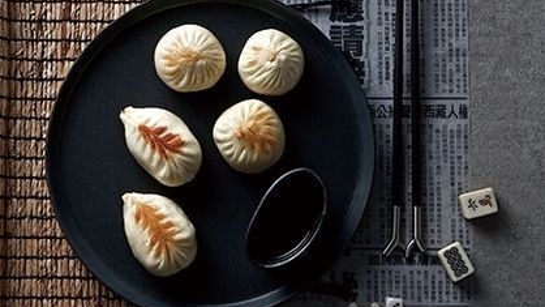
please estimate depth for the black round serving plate Around 108.0cm
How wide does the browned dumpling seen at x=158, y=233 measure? Around 4.4cm
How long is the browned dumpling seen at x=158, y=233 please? Around 6.2cm
